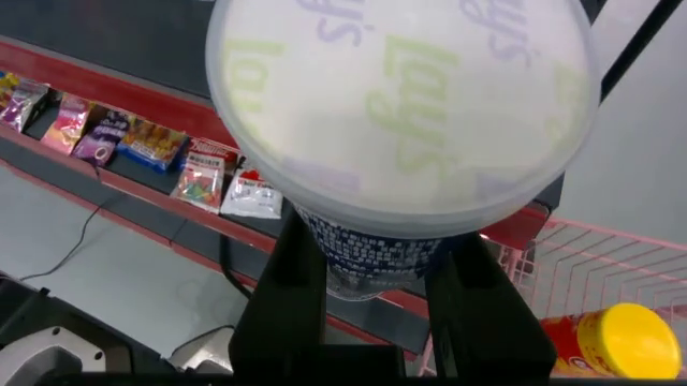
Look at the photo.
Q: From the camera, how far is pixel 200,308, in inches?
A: approximately 46.0 in
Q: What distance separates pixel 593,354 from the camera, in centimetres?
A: approximately 31.9 cm
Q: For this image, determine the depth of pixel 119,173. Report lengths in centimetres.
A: approximately 84.0 cm
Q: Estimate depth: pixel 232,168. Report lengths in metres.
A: approximately 0.783 m
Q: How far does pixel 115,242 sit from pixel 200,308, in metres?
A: approximately 0.441 m
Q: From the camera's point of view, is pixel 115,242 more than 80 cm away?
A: yes
